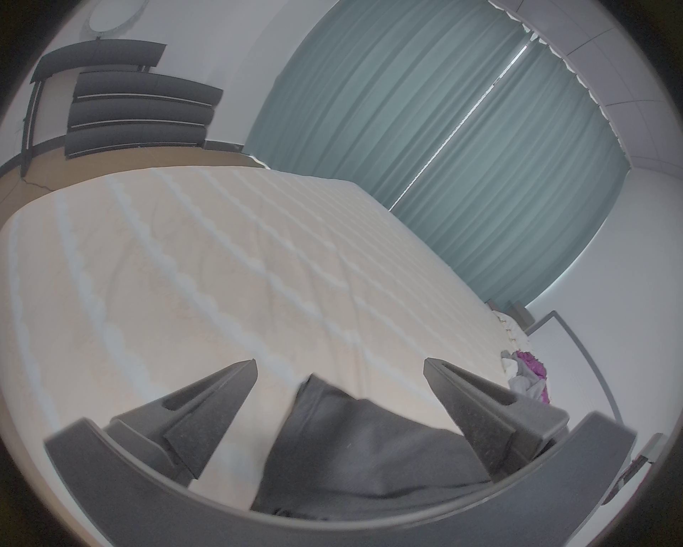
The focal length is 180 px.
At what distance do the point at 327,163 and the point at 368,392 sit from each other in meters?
1.67

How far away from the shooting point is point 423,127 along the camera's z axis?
1.10m

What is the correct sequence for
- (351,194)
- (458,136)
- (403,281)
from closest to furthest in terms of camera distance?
1. (403,281)
2. (351,194)
3. (458,136)

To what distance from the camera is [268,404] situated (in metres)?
0.12

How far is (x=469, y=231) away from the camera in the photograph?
1.31m

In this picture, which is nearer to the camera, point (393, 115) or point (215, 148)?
point (393, 115)

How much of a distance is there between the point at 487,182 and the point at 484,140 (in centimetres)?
33.8

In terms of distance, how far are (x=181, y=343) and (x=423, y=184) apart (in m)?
1.59

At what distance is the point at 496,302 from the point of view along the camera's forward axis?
4.950 ft

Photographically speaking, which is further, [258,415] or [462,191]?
[462,191]

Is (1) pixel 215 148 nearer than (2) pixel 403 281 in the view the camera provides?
No

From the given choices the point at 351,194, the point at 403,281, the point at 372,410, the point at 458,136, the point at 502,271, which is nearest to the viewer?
the point at 372,410

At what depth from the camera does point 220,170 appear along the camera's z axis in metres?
0.29

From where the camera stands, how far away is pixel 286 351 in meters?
0.16

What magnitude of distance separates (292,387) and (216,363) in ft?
0.21

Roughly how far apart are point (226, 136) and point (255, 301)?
2.13 m

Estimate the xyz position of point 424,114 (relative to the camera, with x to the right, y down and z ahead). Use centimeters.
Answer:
(64.3, -121.8, 105.4)

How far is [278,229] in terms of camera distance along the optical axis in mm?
284

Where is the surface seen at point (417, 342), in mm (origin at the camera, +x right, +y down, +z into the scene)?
(129, 115, 286)

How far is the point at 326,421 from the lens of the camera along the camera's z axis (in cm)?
12.4

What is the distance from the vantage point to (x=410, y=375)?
0.730ft

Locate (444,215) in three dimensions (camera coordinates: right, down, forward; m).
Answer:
(0.835, -0.473, 1.328)

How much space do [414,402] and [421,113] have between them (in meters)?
1.72
